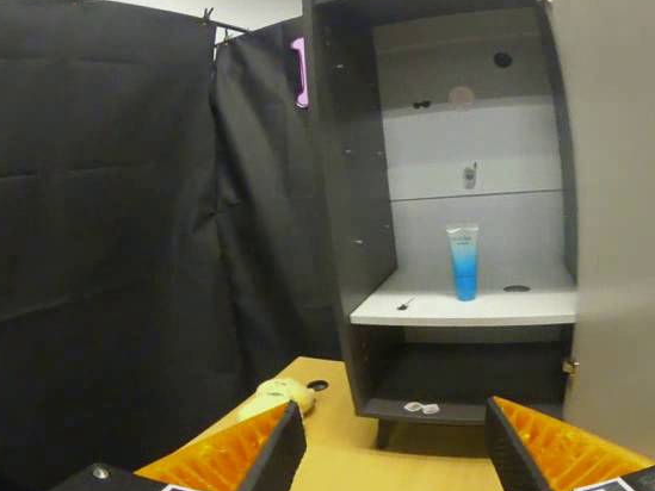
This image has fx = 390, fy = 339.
**Question:** Need the closer of the upright blue tube located at 463,261 and the cabinet located at 449,191 to the camera. Answer in a sentence.
**Answer:** The upright blue tube is closer.

**Question:** Need the closer of pixel 99,345 and pixel 584,210 to the camera. Answer in a sentence.
**Answer:** Pixel 584,210 is closer.

**Question:** Need the closer of pixel 317,429 and pixel 168,227 to the camera. Answer in a sentence.
**Answer:** Pixel 317,429 is closer.

**Question:** Need the closer of pixel 575,327 and pixel 597,130 to the camera. Answer in a sentence.
**Answer:** Pixel 597,130 is closer.

**Question:** Range to pixel 467,462? Tell me briefly.
**Answer:** Depth: 0.548 metres.

**Question:** Please estimate how far pixel 467,462 lies from the upright blue tube located at 463,261. Tell me briefly.
**Answer:** roughly 0.411 metres

